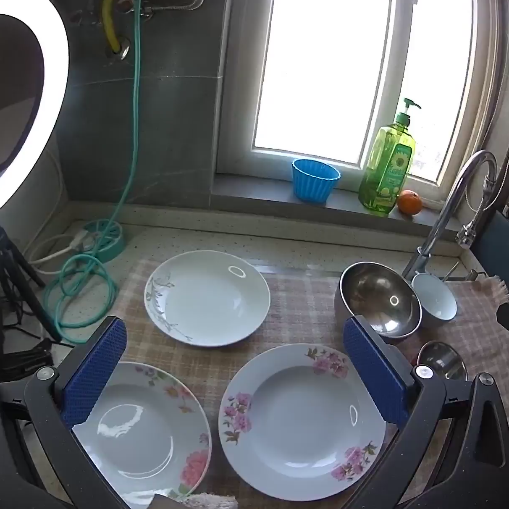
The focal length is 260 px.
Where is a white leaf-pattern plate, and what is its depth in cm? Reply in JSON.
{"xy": [208, 299], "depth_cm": 38.4}
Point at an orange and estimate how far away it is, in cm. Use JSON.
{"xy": [409, 203], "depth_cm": 54.7}
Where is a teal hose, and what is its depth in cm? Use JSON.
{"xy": [85, 265], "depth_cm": 43.8}
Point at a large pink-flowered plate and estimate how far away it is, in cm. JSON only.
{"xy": [302, 426], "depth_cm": 23.8}
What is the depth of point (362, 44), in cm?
41.7
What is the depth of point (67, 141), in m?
0.444
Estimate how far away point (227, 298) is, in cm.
39.0
